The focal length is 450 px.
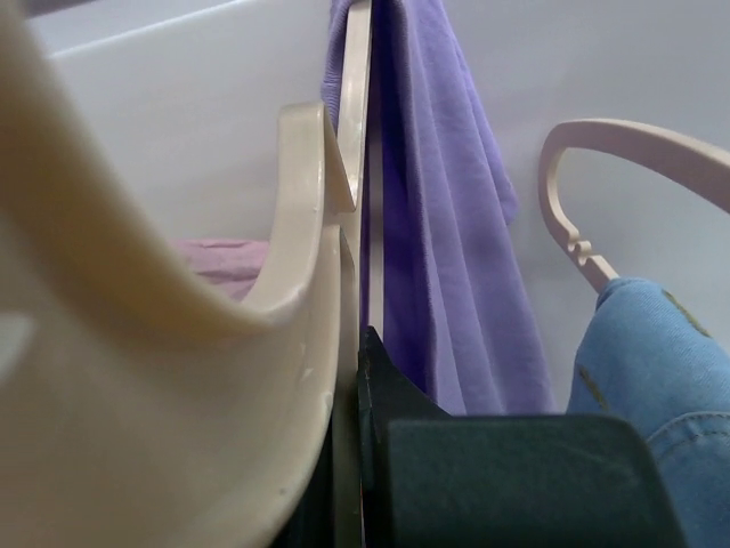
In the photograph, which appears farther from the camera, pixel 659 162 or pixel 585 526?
pixel 659 162

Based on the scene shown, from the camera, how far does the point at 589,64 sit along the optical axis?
0.949ft

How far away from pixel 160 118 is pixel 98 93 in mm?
55

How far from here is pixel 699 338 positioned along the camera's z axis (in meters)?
0.199

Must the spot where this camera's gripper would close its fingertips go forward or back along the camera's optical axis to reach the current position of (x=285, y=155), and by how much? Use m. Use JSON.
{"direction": "back", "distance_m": 0.053}

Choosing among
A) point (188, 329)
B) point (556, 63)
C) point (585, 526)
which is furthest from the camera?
point (556, 63)

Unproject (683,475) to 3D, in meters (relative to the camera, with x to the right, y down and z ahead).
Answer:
(0.125, 0.078, 0.175)

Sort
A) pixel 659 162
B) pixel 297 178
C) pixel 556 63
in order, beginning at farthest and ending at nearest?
pixel 556 63 → pixel 659 162 → pixel 297 178

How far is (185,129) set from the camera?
0.378m

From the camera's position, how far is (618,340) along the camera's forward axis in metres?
0.218

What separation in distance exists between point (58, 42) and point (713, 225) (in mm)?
524

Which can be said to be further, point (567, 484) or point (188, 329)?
point (188, 329)

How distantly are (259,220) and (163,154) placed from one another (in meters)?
0.100

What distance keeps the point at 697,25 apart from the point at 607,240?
14.5 centimetres

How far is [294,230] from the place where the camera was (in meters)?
0.088

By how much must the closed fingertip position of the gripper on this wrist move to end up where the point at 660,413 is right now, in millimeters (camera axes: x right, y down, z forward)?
(129, 38, 39)

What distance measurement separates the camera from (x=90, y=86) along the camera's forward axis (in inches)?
14.66

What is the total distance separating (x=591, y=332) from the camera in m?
0.240

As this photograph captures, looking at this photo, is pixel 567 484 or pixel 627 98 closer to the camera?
pixel 567 484

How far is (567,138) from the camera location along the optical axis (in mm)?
260

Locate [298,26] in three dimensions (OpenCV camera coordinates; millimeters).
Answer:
(-51, -186, 332)

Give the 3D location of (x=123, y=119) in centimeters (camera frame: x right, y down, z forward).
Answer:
(-20.9, -13.5, 38.3)

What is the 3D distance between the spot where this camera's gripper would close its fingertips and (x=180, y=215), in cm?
32.3

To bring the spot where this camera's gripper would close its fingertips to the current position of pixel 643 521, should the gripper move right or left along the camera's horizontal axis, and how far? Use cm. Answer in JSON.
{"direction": "right", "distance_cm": 2.3}

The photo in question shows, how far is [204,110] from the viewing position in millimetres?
369

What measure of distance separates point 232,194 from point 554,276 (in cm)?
28.6

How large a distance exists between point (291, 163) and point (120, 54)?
35.3 centimetres
